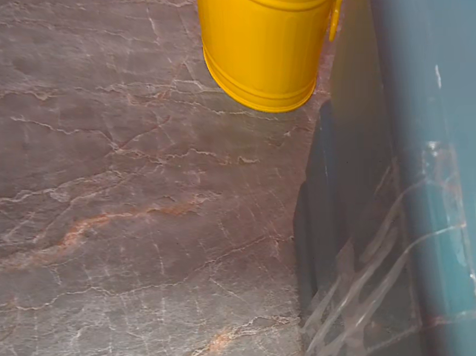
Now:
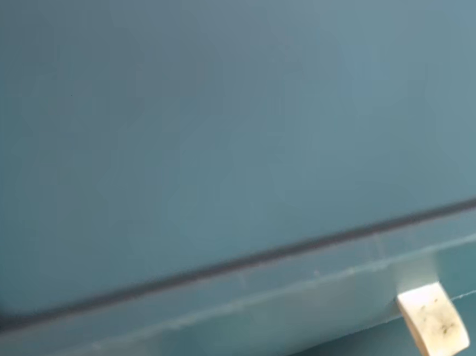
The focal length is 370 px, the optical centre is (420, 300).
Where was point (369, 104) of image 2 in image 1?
out of view
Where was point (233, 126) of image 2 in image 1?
out of view
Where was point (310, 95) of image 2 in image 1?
out of view
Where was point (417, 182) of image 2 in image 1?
out of view
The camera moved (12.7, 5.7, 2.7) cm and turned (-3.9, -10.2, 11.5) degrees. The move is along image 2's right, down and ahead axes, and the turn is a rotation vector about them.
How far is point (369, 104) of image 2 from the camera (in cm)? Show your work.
In image 1: out of view, so can't triangulate
Estimated depth ~ 8.2 cm
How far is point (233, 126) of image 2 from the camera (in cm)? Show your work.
In image 1: out of view, so can't triangulate
Estimated depth ~ 7.5 cm
